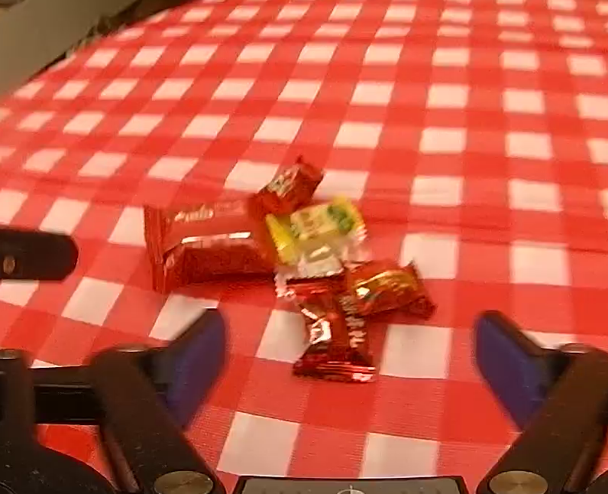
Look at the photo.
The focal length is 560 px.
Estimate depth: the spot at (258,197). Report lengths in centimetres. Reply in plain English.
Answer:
Estimated at 30.4 centimeters.
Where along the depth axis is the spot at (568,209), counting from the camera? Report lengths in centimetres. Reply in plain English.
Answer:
28.7 centimeters from the camera.
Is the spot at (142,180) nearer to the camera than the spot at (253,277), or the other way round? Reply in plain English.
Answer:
Going with the spot at (253,277).
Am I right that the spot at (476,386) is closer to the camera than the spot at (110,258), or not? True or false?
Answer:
True.
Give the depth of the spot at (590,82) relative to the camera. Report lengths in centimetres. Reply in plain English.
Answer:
Its depth is about 38.0 centimeters.
